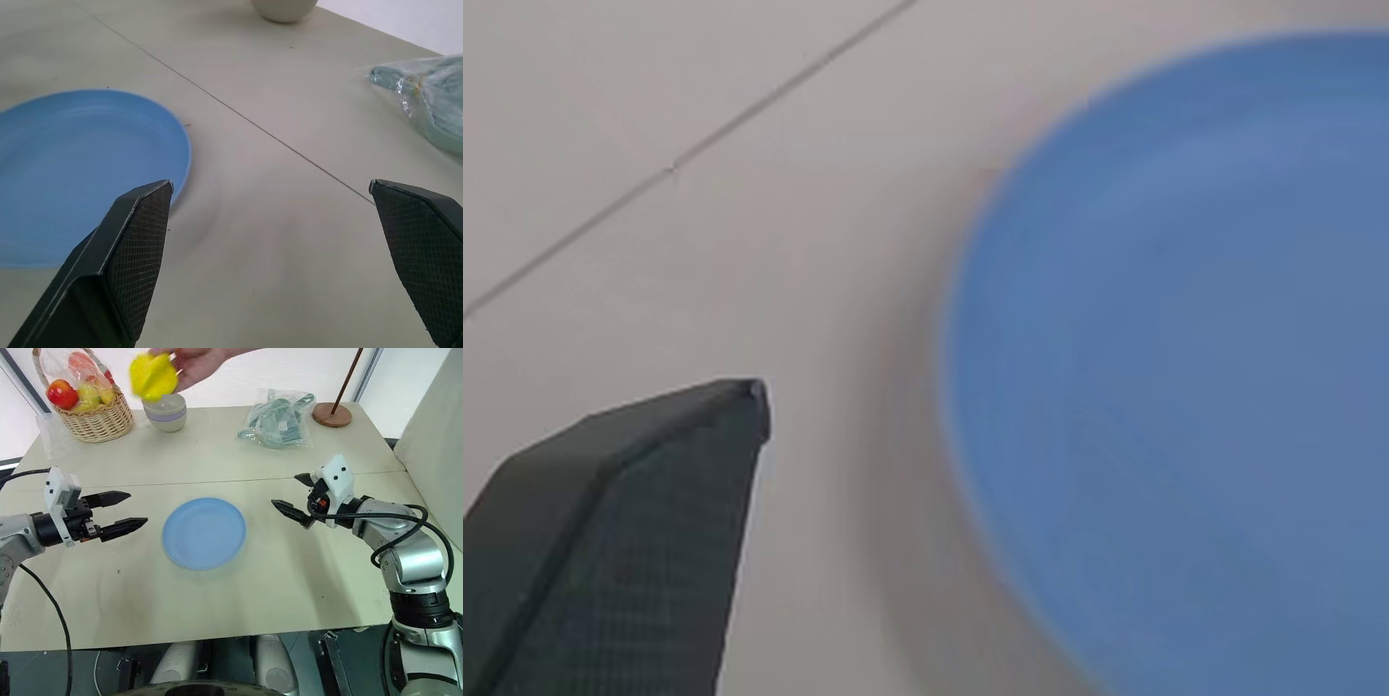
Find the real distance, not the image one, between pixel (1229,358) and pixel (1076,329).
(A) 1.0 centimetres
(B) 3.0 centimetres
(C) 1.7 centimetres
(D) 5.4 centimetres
B
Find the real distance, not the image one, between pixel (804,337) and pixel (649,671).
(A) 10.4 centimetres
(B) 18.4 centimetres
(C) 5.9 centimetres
B
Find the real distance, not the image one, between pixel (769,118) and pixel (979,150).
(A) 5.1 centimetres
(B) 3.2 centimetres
A
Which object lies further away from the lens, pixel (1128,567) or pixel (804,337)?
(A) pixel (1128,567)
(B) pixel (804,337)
B
